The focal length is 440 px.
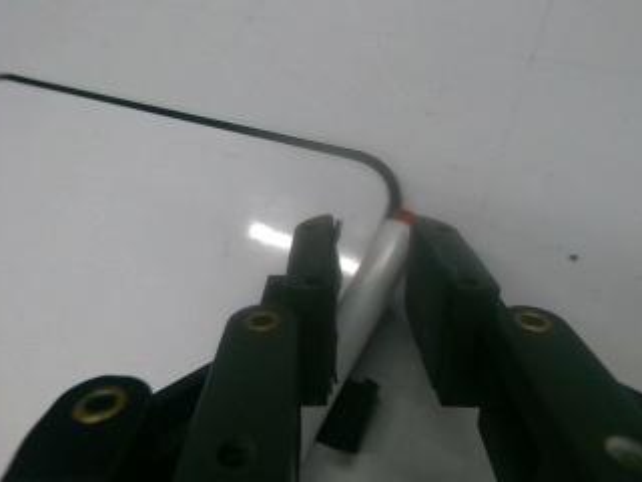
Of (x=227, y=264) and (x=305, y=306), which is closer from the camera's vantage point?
(x=305, y=306)

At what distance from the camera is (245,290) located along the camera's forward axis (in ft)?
0.406

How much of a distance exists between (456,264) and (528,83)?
0.103 m

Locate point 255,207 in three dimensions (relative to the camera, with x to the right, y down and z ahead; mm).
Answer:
(-20, -10, 138)

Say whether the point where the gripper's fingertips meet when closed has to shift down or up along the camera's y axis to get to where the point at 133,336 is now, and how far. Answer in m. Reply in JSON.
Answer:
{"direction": "down", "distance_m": 0.020}

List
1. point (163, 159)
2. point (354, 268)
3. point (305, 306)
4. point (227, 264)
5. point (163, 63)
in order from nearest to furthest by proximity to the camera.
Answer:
point (305, 306) → point (354, 268) → point (227, 264) → point (163, 159) → point (163, 63)

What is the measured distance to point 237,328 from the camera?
70 mm

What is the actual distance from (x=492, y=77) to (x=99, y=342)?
154 millimetres

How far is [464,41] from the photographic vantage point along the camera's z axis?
0.539ft

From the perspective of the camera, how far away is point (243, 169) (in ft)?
0.481

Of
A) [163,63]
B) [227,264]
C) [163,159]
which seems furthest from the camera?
[163,63]

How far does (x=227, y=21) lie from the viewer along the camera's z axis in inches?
7.78

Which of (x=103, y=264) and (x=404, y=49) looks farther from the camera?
(x=404, y=49)

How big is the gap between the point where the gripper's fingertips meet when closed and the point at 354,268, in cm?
1.0

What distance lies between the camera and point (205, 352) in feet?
0.383

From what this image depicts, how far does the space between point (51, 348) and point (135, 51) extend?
13.7 cm

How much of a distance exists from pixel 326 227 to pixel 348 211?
34mm

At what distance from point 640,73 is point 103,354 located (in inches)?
7.50

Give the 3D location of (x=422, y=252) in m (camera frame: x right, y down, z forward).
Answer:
(0.021, 0.002, 0.089)

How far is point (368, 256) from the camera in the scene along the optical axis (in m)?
0.099

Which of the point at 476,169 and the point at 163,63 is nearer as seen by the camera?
the point at 476,169

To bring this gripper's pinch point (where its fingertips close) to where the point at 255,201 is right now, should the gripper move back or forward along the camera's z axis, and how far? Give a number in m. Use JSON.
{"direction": "forward", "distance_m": 0.027}

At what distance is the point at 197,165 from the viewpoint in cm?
15.2

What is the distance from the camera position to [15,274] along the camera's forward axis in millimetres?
142

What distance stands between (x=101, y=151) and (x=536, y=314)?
0.156 meters

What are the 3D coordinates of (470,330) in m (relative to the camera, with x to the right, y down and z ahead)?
(0.026, 0.015, 0.074)

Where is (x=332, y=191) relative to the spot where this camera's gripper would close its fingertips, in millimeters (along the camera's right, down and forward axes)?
(-9, -22, 23)
